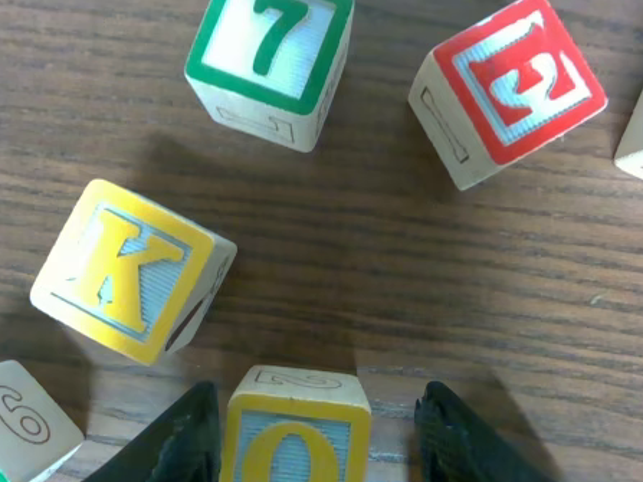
Give me the depth of the red-faced cube seen at (508, 85). I need it in cm.
Answer:
10.1
What depth does the camera see the surface at (289, 297) at? I need it in cm.
Answer:
12.7
Estimate the distance from the camera to the surface at (199, 82). I need it in cm.
Answer:
10.2
Depth of the surface at (366, 58) from the viewer? I need it in cm.
Answer:
13.2
Is the surface at (251, 138) more distant from the camera than 20 cm?
Answer:
No
what depth is the surface at (40, 210) at
I need it in cm.
Answer:
12.8
Distance of the surface at (568, 220) from the lens? I need it in cm.
Answer:
13.0
Could you tell me how far apart the red-faced cube seen at (508, 85) and the surface at (199, 82) really are? I need it in cm.
Answer:
6.7
